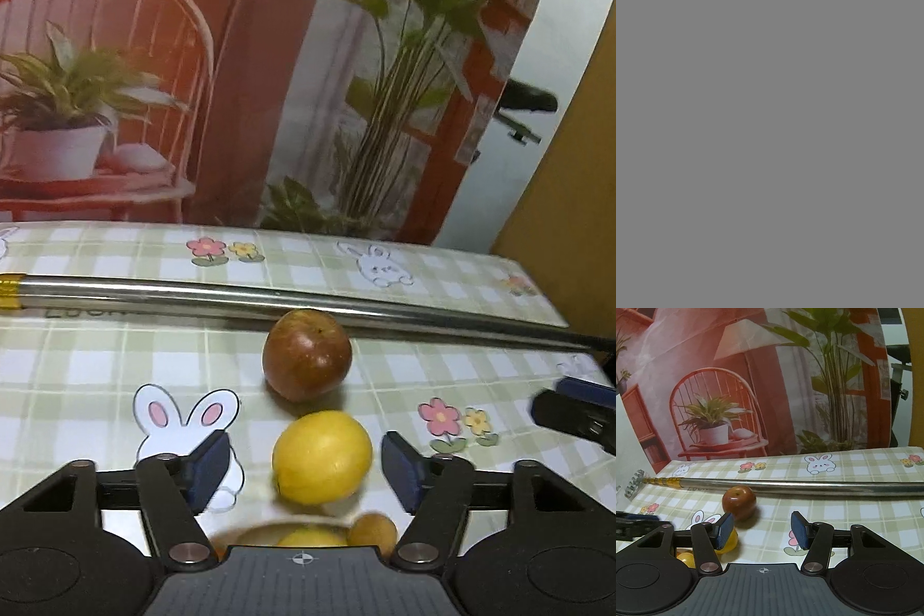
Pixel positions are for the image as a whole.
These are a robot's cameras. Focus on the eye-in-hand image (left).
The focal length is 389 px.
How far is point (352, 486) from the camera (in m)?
0.203
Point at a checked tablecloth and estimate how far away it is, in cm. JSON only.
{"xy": [51, 360], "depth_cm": 24.1}
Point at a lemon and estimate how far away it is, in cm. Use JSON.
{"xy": [322, 456], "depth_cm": 20.0}
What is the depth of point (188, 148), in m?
0.504
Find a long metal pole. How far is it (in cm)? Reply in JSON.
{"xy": [259, 303], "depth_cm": 30.7}
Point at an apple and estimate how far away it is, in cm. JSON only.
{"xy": [306, 354], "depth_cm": 24.6}
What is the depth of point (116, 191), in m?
0.507
